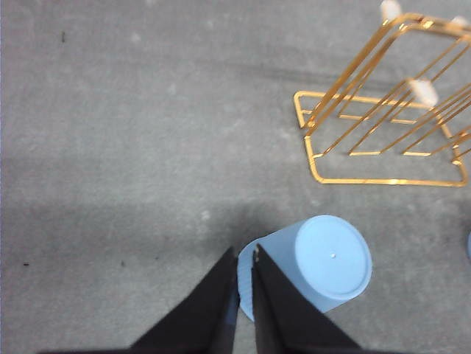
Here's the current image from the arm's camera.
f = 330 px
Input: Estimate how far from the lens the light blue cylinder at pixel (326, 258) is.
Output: 226 mm
